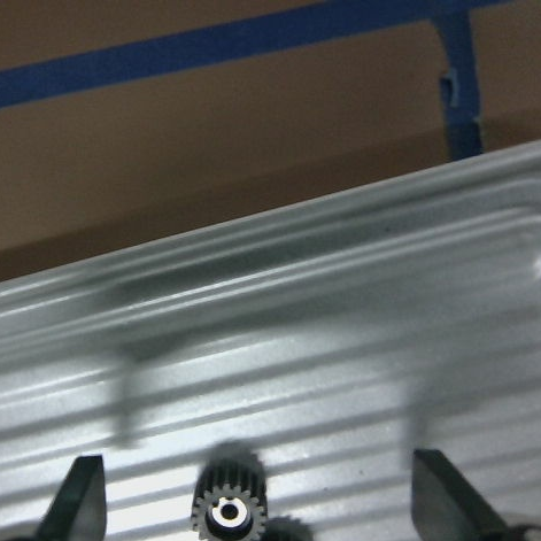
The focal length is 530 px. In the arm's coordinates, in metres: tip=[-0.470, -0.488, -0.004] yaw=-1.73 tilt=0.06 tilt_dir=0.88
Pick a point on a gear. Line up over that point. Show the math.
Gear: pixel (230, 505)
Going straight down, the gripper lands at: (255, 468)
Offset right in the picture ~ -0.008 m
Offset up in the picture ~ -0.007 m
Picture right, in the arm's axes = (cos(yaw), sin(yaw)) = (cos(-1.73), sin(-1.73)) = (-0.159, -0.987)
Picture up, in the arm's axes = (-sin(yaw), cos(yaw)) = (0.987, -0.159)
Move = offset right * picture right + offset up * picture up = -0.008 * (-0.159, -0.987) + (-0.007) * (0.987, -0.159) = (-0.006, 0.009) m
Target = tip + move = (-0.470, -0.488) + (-0.006, 0.009) = (-0.476, -0.479) m
Distance to move = sqrt((-0.006)**2 + 0.009**2) = 0.011 m
Lined up before moving (within 0.02 m)? 0.011 < 0.02, so yes
